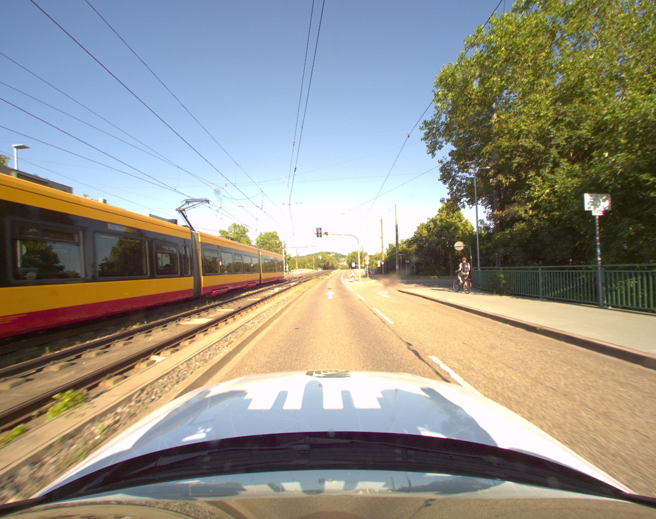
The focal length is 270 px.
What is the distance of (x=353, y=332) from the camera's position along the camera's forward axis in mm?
6382

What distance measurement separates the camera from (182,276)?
1085 cm

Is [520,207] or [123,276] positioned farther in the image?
[520,207]

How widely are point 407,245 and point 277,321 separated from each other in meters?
48.7

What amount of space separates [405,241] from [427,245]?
550 inches

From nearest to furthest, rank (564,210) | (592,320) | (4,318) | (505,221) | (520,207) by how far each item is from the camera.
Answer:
(4,318) < (592,320) < (564,210) < (520,207) < (505,221)

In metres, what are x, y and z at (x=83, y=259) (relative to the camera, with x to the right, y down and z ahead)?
(-8.36, 0.00, 9.08)

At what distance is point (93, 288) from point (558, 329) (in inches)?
428

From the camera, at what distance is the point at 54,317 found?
567 centimetres

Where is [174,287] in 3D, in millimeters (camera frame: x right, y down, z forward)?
(-5888, 1082, 10205)

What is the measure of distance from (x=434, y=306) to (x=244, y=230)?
68.6 metres

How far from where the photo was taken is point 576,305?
8848mm

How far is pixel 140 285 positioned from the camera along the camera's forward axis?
835 centimetres

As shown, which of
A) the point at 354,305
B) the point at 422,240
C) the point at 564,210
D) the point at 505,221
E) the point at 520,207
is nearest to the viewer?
the point at 354,305

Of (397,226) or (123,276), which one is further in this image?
(397,226)

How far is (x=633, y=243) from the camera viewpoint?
7.96 metres

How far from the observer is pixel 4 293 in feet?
15.7

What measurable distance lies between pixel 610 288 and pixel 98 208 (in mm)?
16219

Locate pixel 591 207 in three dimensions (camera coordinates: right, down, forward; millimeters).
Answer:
(8128, -1572, 8470)

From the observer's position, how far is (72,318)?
6.09m

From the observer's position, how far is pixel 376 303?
11.8 m

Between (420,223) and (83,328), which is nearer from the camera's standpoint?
(83,328)

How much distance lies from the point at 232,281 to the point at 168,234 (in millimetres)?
6598
